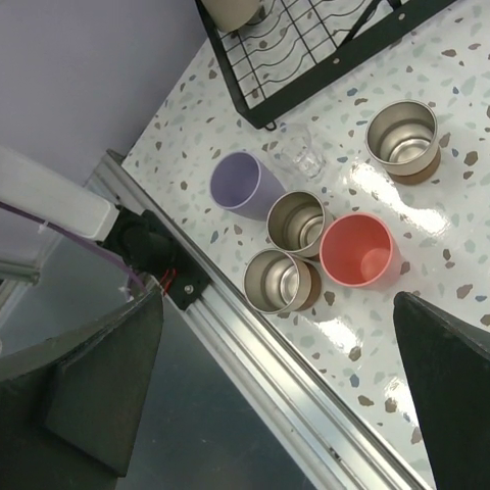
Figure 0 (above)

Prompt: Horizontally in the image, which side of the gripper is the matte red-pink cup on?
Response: right

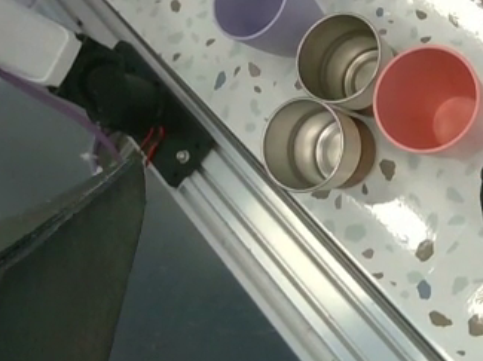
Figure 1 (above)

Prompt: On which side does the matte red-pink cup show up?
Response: right

